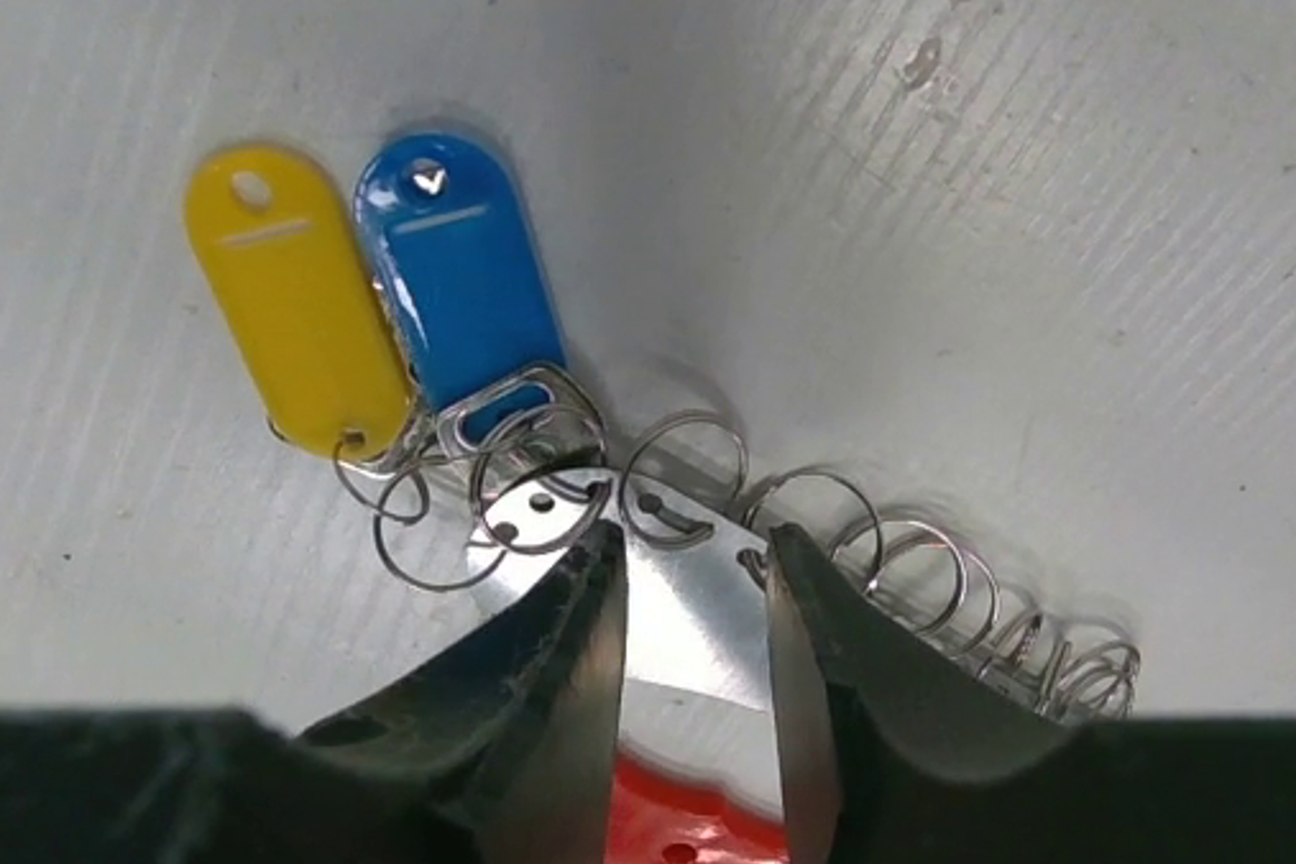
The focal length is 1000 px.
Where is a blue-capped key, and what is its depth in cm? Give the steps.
Pixel: (438, 213)
Endpoints: (410, 137), (497, 380)
Span in the image = √((497 - 410)² + (380 - 137)²) = 258 px
Real span ≈ 3.7 cm
Distance from the camera = focal length × real span / span in the image = 1000 × 3.7 / 258 = 14.3 cm
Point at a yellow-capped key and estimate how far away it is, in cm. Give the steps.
Pixel: (269, 226)
Endpoints: (233, 149), (372, 456)
Span in the image = √((372 - 233)² + (456 - 149)²) = 337 px
Real span ≈ 4.9 cm
Distance from the camera = focal length × real span / span in the image = 1000 × 4.9 / 337 = 14.5 cm
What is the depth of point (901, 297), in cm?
15.2
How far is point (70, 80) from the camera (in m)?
0.130
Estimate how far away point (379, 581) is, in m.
0.174
